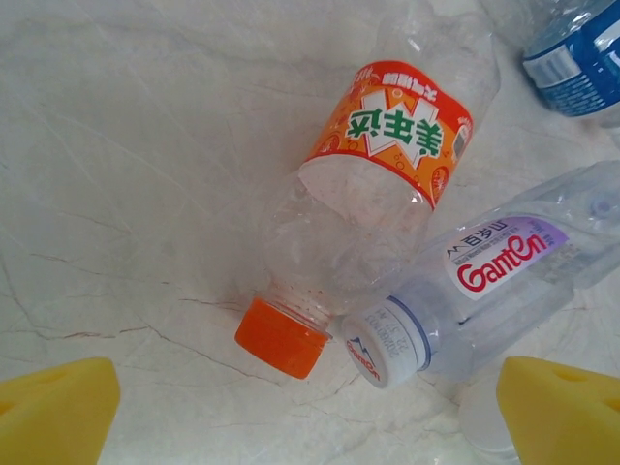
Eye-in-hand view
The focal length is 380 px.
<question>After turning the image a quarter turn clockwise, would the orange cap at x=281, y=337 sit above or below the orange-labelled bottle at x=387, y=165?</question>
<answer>above</answer>
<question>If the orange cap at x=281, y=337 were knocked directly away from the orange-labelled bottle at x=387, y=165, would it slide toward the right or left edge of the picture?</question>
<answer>left</answer>
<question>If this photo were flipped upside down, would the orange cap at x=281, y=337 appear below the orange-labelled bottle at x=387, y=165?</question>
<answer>no</answer>
